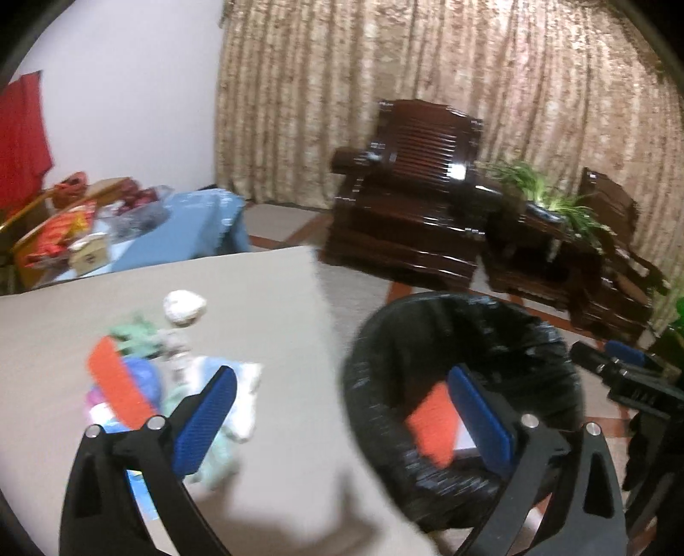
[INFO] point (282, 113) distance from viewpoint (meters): 1.77
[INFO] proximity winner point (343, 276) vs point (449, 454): point (449, 454)
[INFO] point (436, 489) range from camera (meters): 0.16
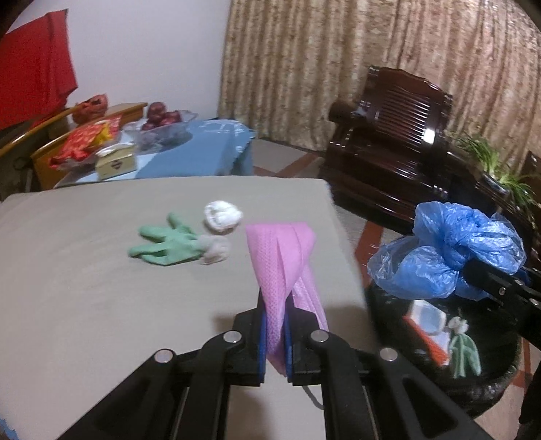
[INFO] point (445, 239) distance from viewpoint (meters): 0.13
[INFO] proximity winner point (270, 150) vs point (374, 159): point (374, 159)
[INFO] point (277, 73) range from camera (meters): 1.85
